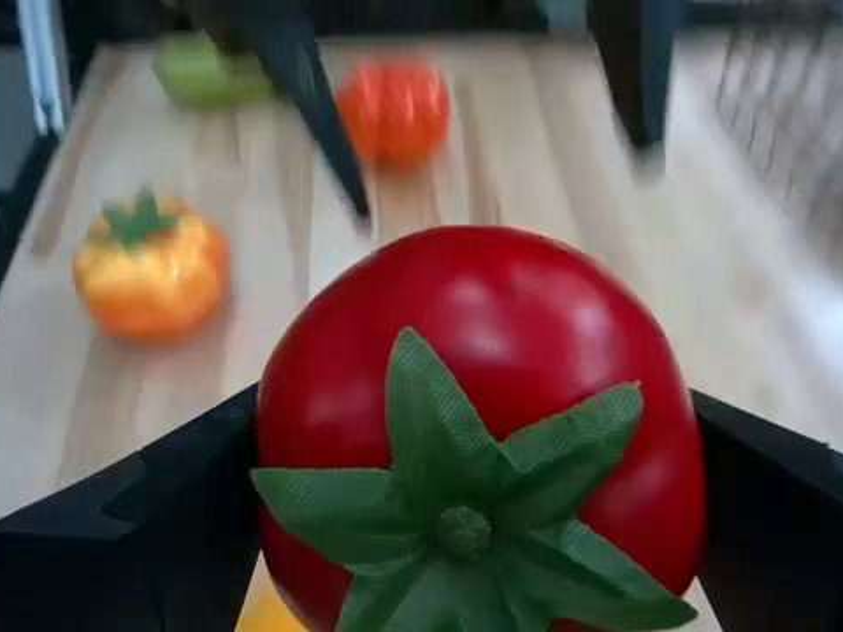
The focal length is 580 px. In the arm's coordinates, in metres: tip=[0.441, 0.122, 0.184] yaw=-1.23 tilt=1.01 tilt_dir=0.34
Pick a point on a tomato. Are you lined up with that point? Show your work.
Tomato: at (478, 423)
Going straight down, the gripper lands at: (481, 411)
Offset right in the image ~ -0.005 m
Offset up in the image ~ -0.022 m
Image right, in the arm's axes = (cos(yaw), sin(yaw)) = (cos(-1.23), sin(-1.23)) = (0.334, -0.942)
Image up, in the arm's axes = (-sin(yaw), cos(yaw)) = (0.942, 0.334)
Move = offset right * image right + offset up * image up = -0.005 * (0.334, -0.942) + (-0.022) * (0.942, 0.334) = (-0.022, -0.003) m
New position = tip + move = (0.441, 0.122) + (-0.022, -0.003) = (0.419, 0.119) m
Length of the move = sqrt((-0.022)**2 + (-0.003)**2) = 0.022 m
Lined up (within 0.02 m)? 0.022 >= 0.02, so no
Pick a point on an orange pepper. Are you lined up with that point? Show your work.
Orange pepper: at (151, 267)
Going straight down, the gripper lands at: (481, 411)
Offset right in the image ~ -0.148 m
Offset up in the image ~ 0.140 m
Image right, in the arm's axes = (cos(yaw), sin(yaw)) = (cos(-1.23), sin(-1.23)) = (0.334, -0.942)
Image up, in the arm's axes = (-sin(yaw), cos(yaw)) = (0.942, 0.334)
Move = offset right * image right + offset up * image up = -0.148 * (0.334, -0.942) + 0.140 * (0.942, 0.334) = (0.082, 0.186) m
New position = tip + move = (0.441, 0.122) + (0.082, 0.186) = (0.523, 0.308) m
Length of the move = sqrt(0.082**2 + 0.186**2) = 0.203 m
Lined up (within 0.02 m)? 0.203 >= 0.02, so no
